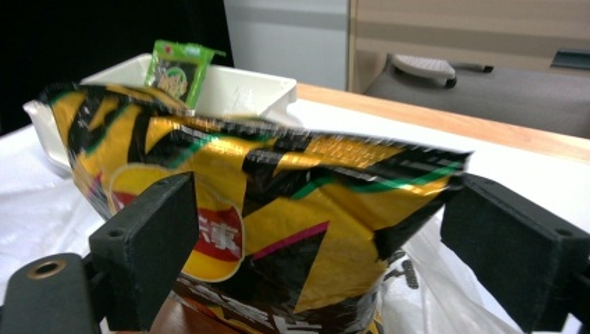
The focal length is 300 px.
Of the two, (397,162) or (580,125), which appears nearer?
(397,162)

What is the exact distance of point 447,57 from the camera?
1301 mm

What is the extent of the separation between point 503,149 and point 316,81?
54.78 inches

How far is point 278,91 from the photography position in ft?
1.27

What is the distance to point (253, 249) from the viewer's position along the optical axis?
0.334 feet

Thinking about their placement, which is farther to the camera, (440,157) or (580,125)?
(580,125)

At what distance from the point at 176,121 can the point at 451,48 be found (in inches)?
57.47

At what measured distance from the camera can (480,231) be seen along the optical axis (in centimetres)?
8.1

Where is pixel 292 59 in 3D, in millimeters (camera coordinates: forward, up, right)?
(1662, 598, -4)

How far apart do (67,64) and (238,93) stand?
115.1 centimetres

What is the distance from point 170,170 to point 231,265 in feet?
0.16

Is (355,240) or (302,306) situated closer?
(355,240)

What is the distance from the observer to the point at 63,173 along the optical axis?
395 millimetres

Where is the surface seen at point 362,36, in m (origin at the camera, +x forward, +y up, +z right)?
(1.441, 0.626, 0.329)

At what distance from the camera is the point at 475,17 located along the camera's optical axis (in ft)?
3.81

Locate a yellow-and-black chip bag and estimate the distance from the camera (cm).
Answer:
[278,194], 8.4 cm

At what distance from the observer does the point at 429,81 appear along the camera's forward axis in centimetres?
182.5

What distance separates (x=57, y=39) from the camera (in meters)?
1.13
